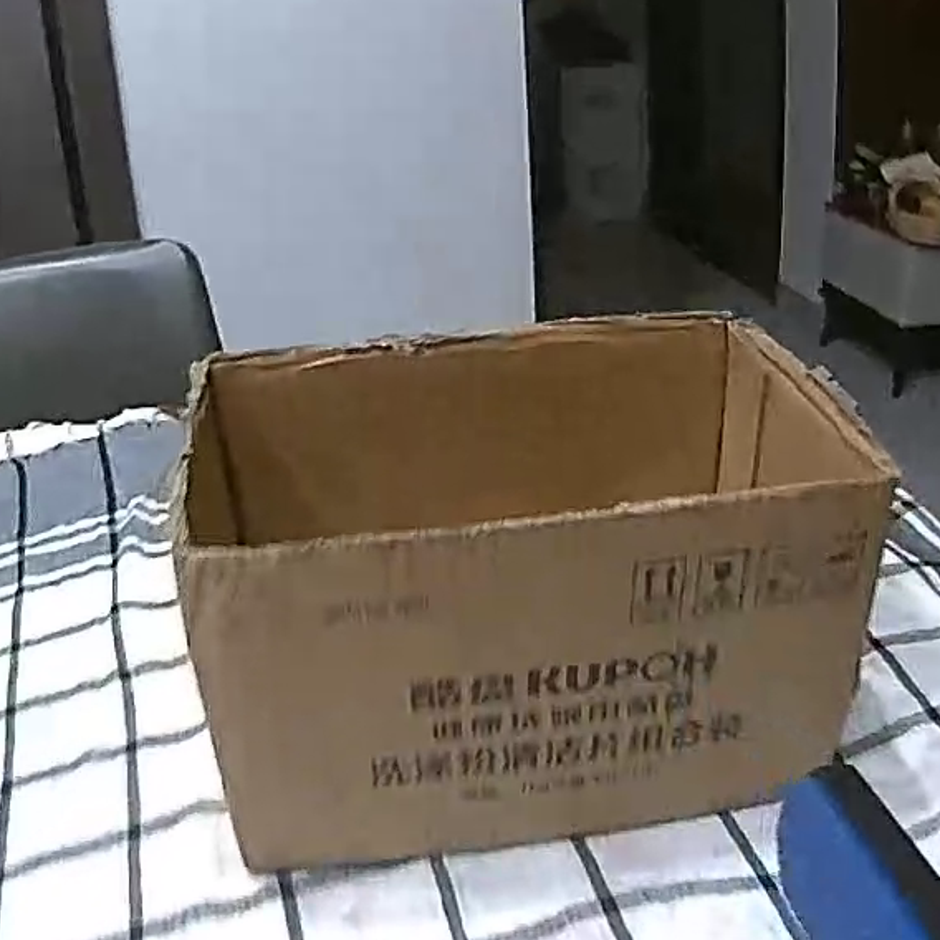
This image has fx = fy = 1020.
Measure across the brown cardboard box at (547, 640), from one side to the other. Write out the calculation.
True size ≈ 20.1 cm
Opposite edges: (517, 332), (566, 834)
Size in the image = √((566 - 517)² + (834 - 332)²) = 504 px
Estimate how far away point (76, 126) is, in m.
1.331
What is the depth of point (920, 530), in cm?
51.8
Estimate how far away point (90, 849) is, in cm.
38.0
